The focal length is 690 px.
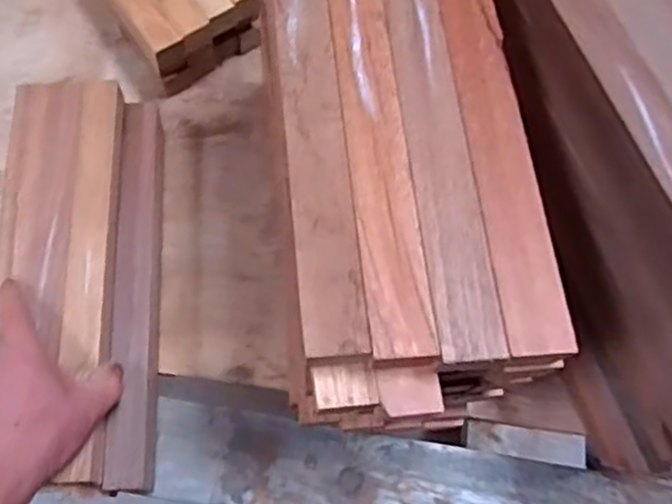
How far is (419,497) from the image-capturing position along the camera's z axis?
0.59 meters

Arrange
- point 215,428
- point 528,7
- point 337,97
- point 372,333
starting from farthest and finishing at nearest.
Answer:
point 215,428 > point 528,7 > point 337,97 > point 372,333

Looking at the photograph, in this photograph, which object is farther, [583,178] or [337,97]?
[583,178]

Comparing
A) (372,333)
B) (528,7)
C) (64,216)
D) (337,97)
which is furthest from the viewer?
(64,216)

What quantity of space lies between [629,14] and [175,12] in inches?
14.94

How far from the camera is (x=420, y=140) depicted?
0.35m

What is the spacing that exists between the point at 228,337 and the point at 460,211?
0.32 m

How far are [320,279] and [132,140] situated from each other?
342 mm

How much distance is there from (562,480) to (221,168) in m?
0.40

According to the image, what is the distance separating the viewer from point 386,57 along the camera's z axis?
369 mm

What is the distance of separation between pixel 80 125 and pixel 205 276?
0.568 feet

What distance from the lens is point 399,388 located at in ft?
1.14

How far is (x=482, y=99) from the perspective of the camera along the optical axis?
364 millimetres

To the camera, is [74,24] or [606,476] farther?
[74,24]

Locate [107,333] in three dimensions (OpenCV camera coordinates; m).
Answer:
(-0.183, 0.064, 0.545)

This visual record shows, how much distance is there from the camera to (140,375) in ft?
1.76

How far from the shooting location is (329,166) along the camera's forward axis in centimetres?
34.6

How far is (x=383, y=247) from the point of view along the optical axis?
0.33 m

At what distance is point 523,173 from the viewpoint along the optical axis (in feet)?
1.15

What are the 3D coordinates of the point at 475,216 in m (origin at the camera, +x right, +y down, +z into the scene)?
(0.066, -0.018, 0.341)

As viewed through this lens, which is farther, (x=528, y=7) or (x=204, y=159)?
(x=204, y=159)

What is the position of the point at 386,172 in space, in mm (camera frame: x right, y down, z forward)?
(25, -40, 347)

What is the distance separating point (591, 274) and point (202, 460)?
33.9 centimetres
